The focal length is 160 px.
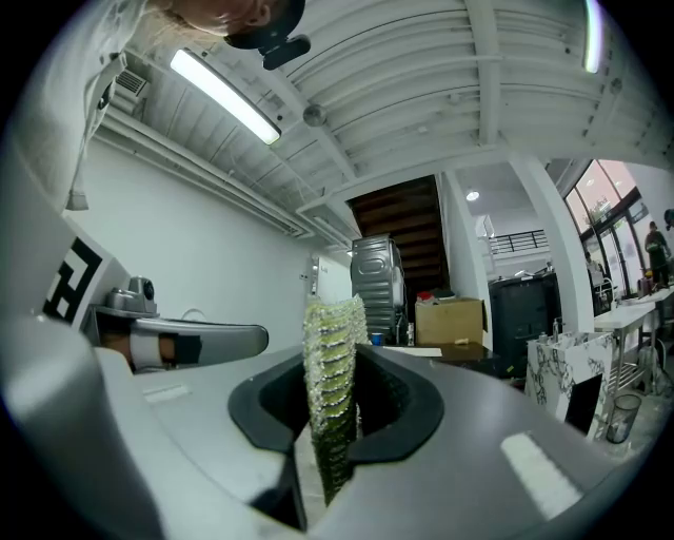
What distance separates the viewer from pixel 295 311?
9.363 ft

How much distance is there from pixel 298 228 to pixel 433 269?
264.0 centimetres

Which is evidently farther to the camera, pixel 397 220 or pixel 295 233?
pixel 295 233

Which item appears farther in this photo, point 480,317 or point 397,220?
point 397,220

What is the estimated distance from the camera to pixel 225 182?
1663mm

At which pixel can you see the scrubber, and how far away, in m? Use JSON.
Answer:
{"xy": [332, 390], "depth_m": 0.070}

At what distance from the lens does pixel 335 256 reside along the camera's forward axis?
13.598ft

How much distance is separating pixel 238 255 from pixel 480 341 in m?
2.873

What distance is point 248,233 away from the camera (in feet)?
7.382

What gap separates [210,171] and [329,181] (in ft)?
5.191

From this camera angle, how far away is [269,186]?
218.6 cm

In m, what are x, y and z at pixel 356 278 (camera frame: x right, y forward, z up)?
(0.181, 1.820, -0.156)

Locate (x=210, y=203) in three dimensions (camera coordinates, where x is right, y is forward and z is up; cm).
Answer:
(-179.0, 173.7, 85.4)

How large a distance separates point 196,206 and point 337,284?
325.8 centimetres

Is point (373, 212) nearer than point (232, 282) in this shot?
No

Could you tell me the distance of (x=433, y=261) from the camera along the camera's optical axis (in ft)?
8.589

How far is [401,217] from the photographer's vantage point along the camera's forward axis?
2370 millimetres

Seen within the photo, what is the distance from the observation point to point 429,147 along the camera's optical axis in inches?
57.29
